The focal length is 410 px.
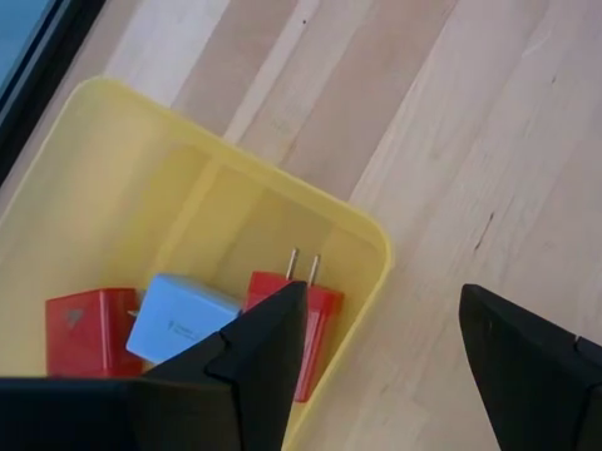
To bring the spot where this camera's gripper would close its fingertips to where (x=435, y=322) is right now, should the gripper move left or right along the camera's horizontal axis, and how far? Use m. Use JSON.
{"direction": "right", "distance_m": 0.048}

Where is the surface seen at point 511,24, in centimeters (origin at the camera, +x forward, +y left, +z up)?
(21.5, -11.7, 11.3)

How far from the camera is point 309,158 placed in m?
0.243

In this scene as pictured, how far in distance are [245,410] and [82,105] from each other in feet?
0.686

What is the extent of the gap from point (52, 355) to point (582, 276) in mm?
289

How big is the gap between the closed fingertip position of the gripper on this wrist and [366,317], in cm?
11.3

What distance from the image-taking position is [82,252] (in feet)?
0.887

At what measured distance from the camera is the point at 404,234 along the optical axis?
0.217m

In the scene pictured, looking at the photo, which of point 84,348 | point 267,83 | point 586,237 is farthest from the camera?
point 267,83

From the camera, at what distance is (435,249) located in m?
0.210

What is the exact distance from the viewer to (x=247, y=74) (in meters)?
0.266

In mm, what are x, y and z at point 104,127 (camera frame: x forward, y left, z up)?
(235, 107, 54)

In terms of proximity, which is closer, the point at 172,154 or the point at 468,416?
the point at 468,416

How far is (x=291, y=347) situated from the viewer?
0.088 metres

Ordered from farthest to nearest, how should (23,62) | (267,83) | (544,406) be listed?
1. (23,62)
2. (267,83)
3. (544,406)

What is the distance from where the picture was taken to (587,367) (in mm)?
58

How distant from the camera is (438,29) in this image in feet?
0.749

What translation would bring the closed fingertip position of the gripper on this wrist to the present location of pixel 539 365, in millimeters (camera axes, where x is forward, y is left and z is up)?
(-43, -19, -4)

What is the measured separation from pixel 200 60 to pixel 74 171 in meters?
0.107

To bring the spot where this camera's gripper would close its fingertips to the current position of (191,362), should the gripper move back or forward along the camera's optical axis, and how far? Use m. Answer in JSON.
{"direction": "back", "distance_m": 0.042}

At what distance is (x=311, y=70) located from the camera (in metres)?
0.251

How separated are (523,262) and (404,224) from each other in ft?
0.209

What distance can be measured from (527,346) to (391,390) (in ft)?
0.499

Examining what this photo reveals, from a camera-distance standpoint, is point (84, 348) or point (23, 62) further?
point (23, 62)

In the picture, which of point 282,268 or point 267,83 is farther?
point 267,83

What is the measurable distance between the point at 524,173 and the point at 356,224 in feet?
0.305

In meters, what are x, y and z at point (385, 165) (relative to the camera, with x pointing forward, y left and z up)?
(0.226, -0.048, 0.034)
